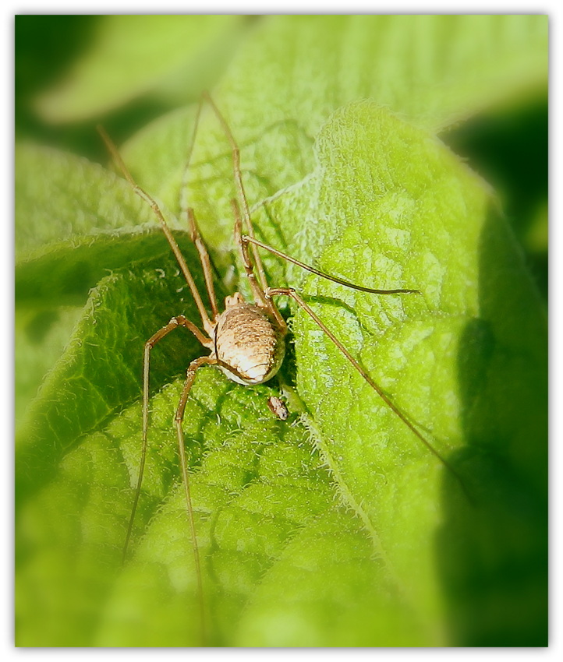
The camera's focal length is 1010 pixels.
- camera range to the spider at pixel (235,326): 0.076m
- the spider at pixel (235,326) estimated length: 0.041m
